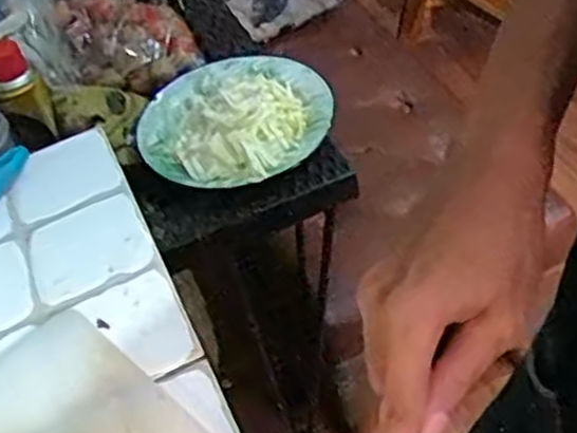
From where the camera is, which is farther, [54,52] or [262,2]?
[262,2]

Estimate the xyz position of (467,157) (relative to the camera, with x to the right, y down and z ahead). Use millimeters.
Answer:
(83, -27, 363)

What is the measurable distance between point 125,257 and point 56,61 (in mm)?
414

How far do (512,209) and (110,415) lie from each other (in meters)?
0.25

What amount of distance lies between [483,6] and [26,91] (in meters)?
1.23

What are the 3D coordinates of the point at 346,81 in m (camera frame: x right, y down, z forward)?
(0.106, -0.249, 1.431)

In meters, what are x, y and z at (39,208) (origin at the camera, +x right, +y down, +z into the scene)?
(-0.179, -0.006, 0.559)

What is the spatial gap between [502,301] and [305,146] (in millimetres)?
486

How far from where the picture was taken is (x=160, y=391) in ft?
1.47

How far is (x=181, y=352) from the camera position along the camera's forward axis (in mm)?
466

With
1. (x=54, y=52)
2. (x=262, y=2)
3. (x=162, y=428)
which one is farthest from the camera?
(x=262, y=2)

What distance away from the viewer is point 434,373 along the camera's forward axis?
33.0cm

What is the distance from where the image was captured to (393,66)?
1481 mm

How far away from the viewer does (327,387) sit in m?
1.18

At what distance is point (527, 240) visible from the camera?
1.109 feet

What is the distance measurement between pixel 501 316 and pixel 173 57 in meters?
0.65

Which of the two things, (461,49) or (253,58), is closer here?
(253,58)

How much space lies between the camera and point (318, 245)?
1.04 metres

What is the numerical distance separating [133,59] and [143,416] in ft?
1.78

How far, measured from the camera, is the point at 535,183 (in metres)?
0.35

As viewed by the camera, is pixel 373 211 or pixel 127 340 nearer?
pixel 127 340

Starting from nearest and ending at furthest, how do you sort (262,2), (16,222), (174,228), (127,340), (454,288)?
1. (454,288)
2. (127,340)
3. (16,222)
4. (174,228)
5. (262,2)

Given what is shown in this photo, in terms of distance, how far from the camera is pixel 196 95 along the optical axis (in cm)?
88.2
